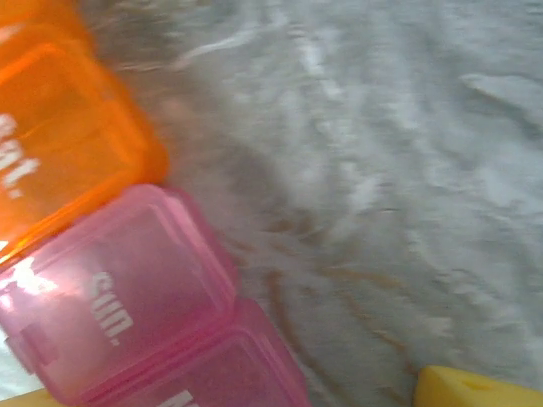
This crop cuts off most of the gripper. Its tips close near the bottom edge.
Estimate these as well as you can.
Question: Give me the in-plane correction for aiming the gripper at the orange cap at 49,137. Use a full sentence.
Answer: The sideways and vertical offset from the gripper's axis to the orange cap at 49,137 is 3.7 cm left and 6.0 cm up.

Question: Looking through the gripper camera, what's the vertical distance between the gripper's aim line and the pill box at 136,284? Use a full sentence.
Answer: In the tool frame, the up-or-down offset from the tool line to the pill box at 136,284 is 3.8 cm up.

Question: For this image, determine the depth of the pill box at 136,284. Use a full sentence.
Answer: The pill box at 136,284 appears at a camera distance of 6.4 cm.

Question: Side offset from my fingertips to the pill box at 136,284? Use a full sentence.
Answer: Relative to the jaws, the side-to-side position of the pill box at 136,284 is 2.2 cm left.

